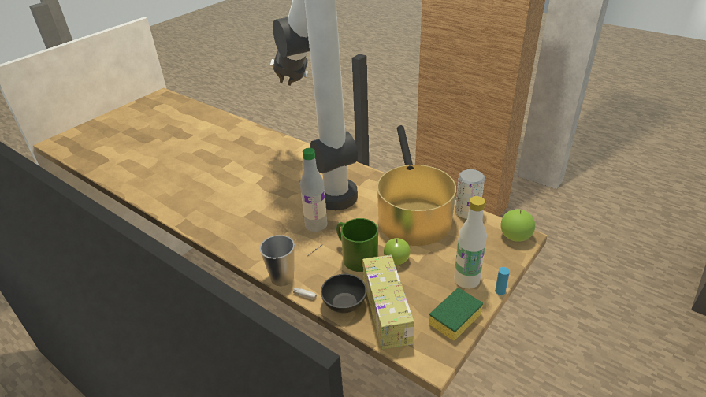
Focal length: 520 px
Which one is more in the foreground, the sponge @ (455, 313) or the bottle @ (313, 194)?
Answer:
the sponge
What's the range from the camera to the plug @ (305, 293)? Round it. Say it as you would aloud.
Answer:
one hundred eighteen centimetres
How far from the camera would you say the bowl @ (343, 292) is? Round it. Say it as you would aloud.
Answer:
one hundred nineteen centimetres
how much further back is point (179, 243) compared to point (184, 351)
Round it. Say it as you would aloud.
Answer:
one hundred sixty-seven centimetres
Compute the depth difference, point (358, 109) minus point (402, 169). Round it. Say it as you would aloud.
Answer:
one hundred thirty-seven centimetres
Of the two, point (566, 90) and point (374, 287), which one is farther back?
Answer:
point (566, 90)
What's the length of the vector from the plug @ (305, 293) to the bowl @ (343, 292)? Round it. Say it as you would aloud.
Answer:
nine centimetres
